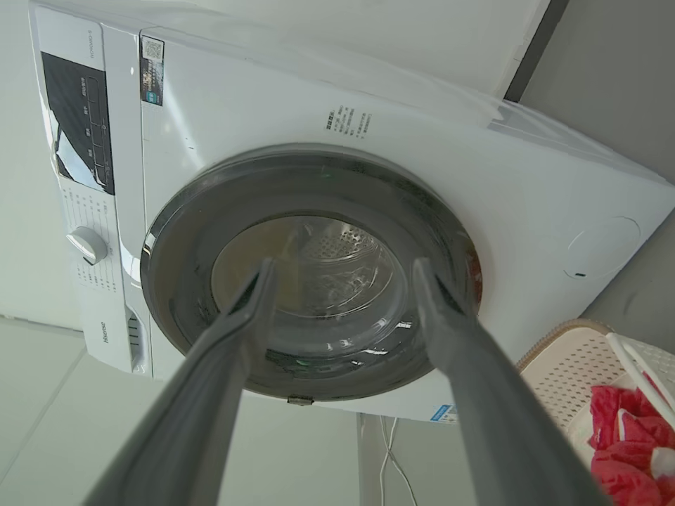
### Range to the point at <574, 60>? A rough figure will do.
around 752 mm

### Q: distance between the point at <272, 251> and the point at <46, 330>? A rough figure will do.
around 1599 mm

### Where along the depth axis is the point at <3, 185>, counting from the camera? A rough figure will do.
around 1158 mm

